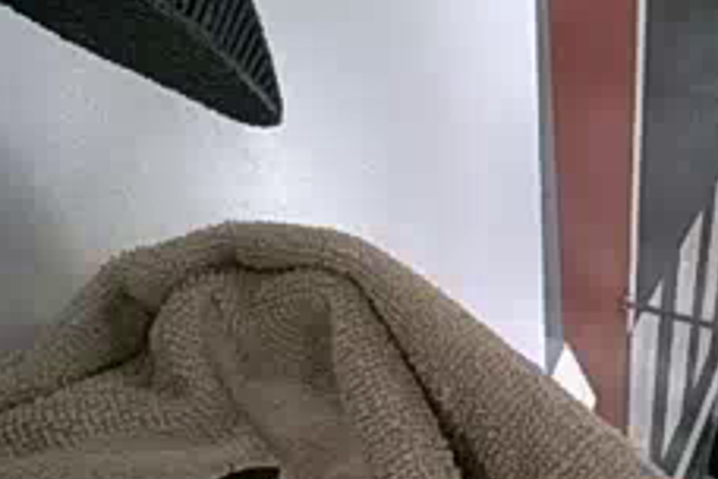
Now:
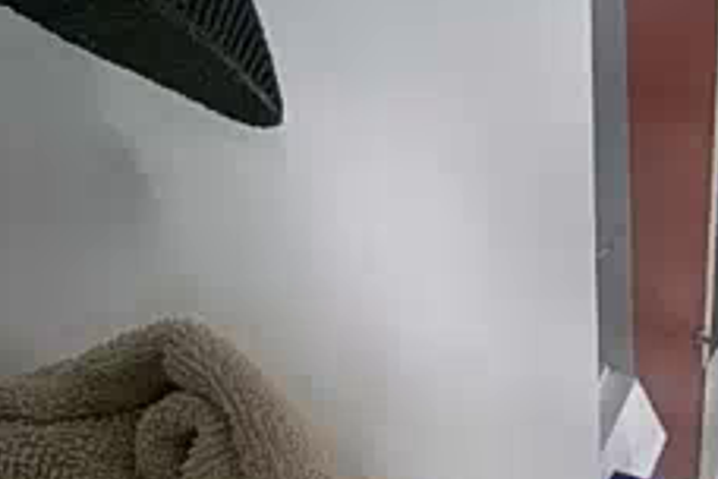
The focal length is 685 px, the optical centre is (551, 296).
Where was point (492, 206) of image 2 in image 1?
[448, 150]
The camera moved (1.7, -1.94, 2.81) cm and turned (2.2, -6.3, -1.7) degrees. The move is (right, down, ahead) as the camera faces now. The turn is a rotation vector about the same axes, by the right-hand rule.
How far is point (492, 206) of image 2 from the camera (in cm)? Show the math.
Match in image 1: (448, 150)
Lens distortion: small
Without the rotation = (448, 150) rotated by (-2.2, 6.3, 1.7) degrees = (528, 177)
Disparity in x = 528 - 492 = 36 px
Pixels from centre = 528 - 551 = -23 px
Depth = (focal length * move right - pixels from centre * move ahead) / disparity = (685 * 1.7 - (-23) * 2.81) / 36 = (1164.5 - (-64.63)) / 36 = 1229.13 / 36 = 34.1 cm
